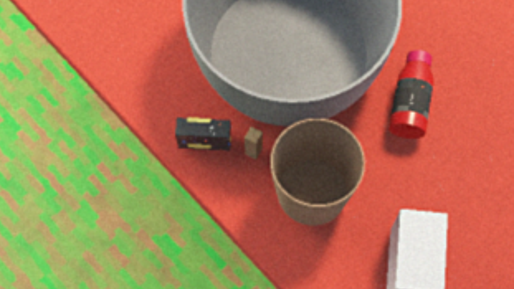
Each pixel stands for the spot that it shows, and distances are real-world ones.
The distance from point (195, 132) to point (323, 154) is 14.6 cm.
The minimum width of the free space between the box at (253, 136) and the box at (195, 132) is 1.7 cm.
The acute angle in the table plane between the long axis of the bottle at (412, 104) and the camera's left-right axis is 78 deg.
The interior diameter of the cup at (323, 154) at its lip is 9.5 cm.
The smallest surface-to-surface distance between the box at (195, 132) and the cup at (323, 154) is 6.2 cm.
